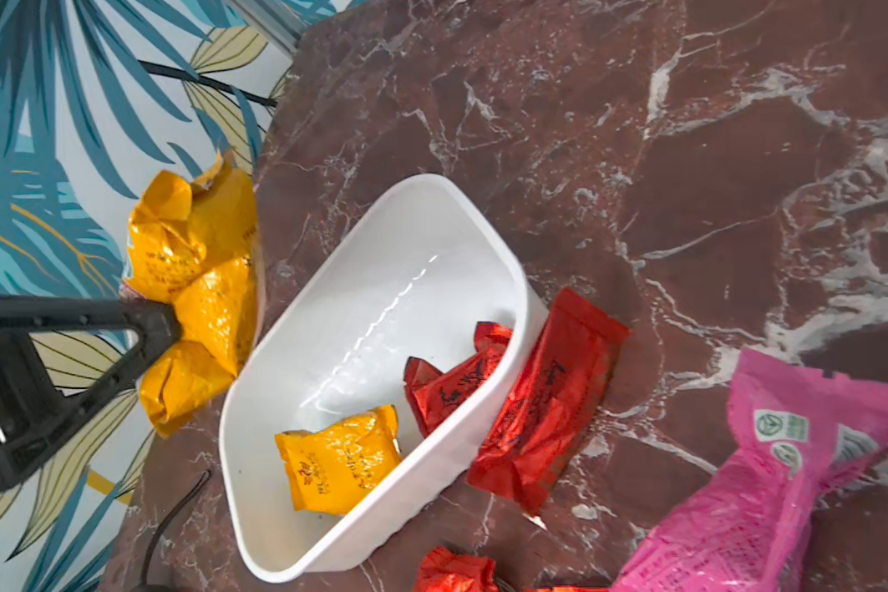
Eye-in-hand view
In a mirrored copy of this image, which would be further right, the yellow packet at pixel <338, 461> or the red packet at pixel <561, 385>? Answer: The yellow packet.
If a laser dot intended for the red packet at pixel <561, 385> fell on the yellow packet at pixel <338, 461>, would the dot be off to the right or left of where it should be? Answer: Left.
